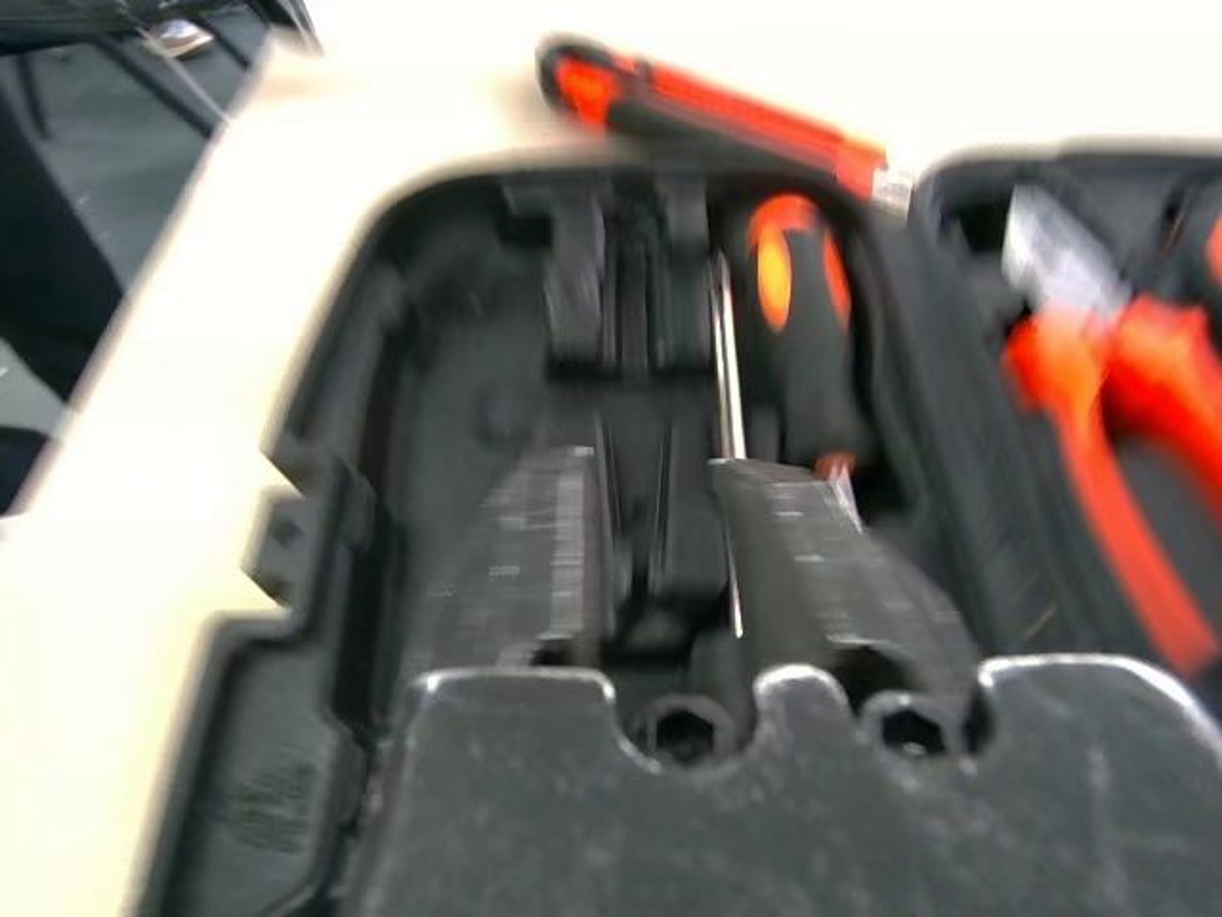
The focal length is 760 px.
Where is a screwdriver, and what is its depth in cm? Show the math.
Position in the image: (787, 266)
Opposite edges: (763, 360), (848, 338)
Size in pixels = sqrt((848 - 763)**2 + (360 - 338)**2) = 88 px
True size ~ 1.9 cm
Depth = focal length * true size / size in pixels = 760 * 1.9 / 88 = 16.4 cm
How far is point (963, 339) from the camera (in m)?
0.157
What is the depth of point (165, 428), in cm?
18.8
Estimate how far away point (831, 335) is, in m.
0.163
